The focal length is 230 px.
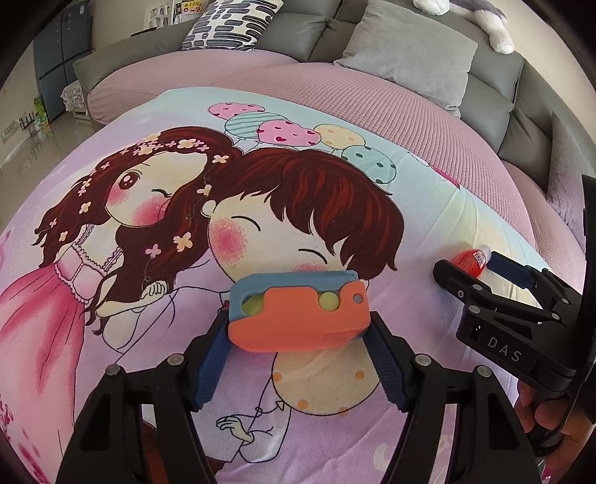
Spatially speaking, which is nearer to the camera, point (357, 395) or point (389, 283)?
point (357, 395)

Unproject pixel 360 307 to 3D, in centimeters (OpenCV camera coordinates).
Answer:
(3.0, 2.4, 10.5)

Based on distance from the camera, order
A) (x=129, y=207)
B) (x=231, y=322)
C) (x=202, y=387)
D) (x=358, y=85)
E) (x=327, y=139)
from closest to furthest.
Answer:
1. (x=202, y=387)
2. (x=231, y=322)
3. (x=129, y=207)
4. (x=327, y=139)
5. (x=358, y=85)

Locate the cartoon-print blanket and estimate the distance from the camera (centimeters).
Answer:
(146, 341), 9.9 centimeters

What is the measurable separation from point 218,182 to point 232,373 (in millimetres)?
127

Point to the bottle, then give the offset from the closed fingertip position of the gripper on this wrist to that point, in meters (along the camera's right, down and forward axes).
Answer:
(471, 262), offset (0.138, -0.030, 0.012)

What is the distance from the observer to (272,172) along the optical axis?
0.548 feet

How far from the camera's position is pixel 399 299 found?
133mm

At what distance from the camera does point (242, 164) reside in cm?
16.7

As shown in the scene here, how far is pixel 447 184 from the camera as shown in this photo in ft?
0.721

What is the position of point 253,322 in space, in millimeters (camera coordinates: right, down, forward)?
(-20, 29, 98)

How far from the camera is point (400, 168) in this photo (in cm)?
20.9

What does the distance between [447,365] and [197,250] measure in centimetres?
17.7

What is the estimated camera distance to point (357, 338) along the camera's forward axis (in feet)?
0.358

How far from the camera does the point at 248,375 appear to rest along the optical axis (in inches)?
4.03

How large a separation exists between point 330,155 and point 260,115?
102 millimetres

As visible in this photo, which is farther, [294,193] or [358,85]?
[358,85]

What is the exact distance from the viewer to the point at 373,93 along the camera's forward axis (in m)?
0.363

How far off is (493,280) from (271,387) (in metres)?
0.211
